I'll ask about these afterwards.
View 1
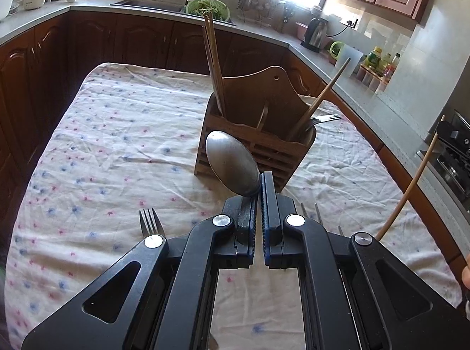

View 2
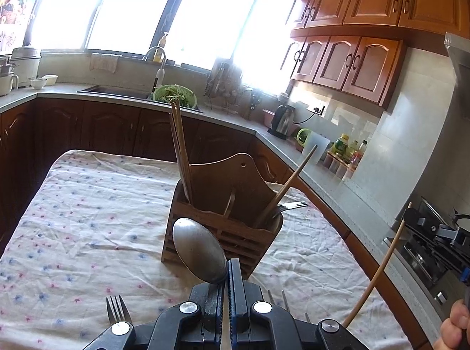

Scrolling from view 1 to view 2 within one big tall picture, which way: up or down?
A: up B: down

A

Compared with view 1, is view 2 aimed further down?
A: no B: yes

A

